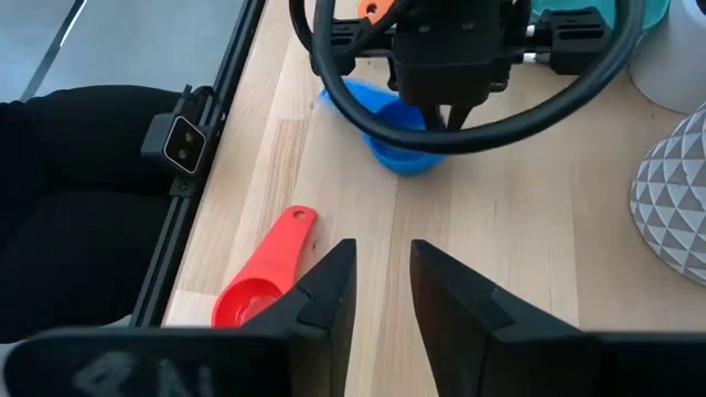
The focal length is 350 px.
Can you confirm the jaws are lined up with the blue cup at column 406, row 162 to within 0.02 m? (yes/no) No
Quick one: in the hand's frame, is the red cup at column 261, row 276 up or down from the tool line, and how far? 0.095 m down
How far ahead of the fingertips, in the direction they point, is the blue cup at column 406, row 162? 0.182 m
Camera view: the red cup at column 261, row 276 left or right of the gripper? Left
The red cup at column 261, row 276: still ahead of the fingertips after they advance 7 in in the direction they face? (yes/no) No
